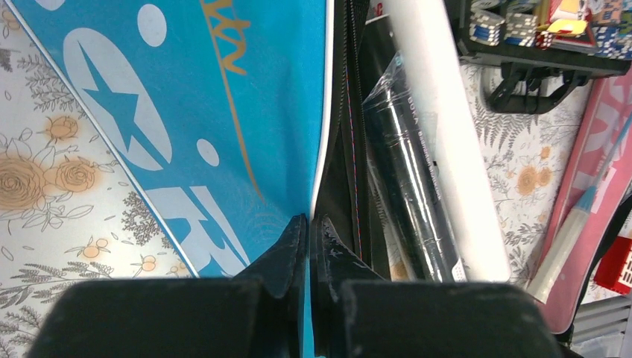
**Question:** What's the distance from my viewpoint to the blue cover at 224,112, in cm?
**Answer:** Roughly 17.6 centimetres.

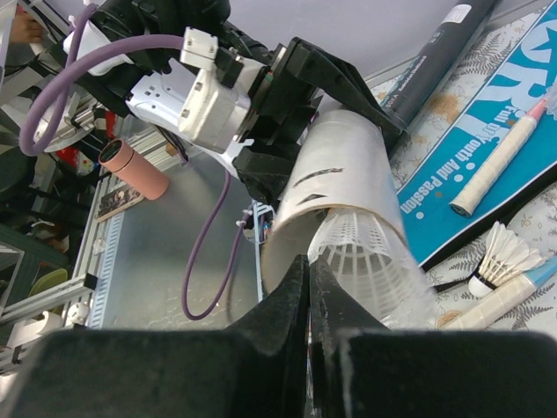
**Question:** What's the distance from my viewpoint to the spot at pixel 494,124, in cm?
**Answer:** Roughly 52.5 centimetres.

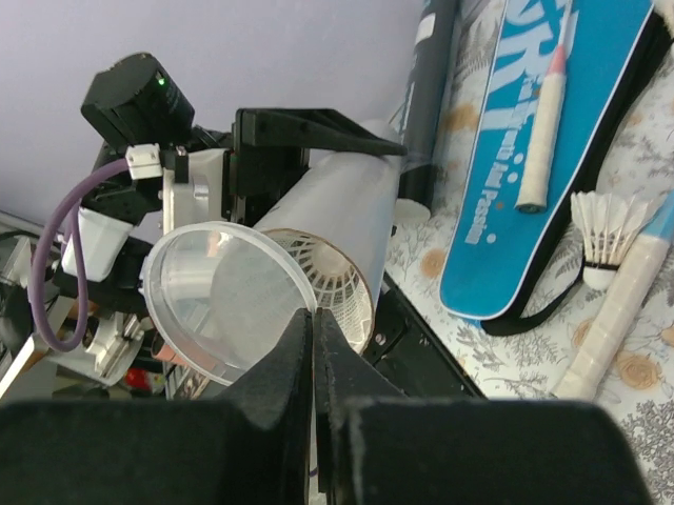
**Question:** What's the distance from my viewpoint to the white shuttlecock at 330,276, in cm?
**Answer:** Roughly 18.8 centimetres.

